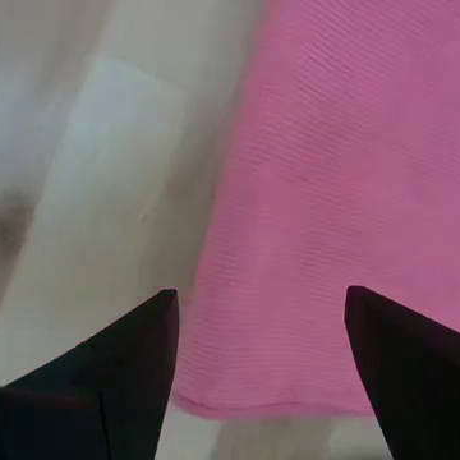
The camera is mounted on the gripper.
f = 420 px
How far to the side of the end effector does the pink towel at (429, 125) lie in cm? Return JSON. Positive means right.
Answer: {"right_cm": 6.7}
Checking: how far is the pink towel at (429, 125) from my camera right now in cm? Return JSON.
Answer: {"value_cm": 15.2}
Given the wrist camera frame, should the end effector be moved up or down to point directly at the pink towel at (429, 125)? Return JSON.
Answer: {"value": "up"}
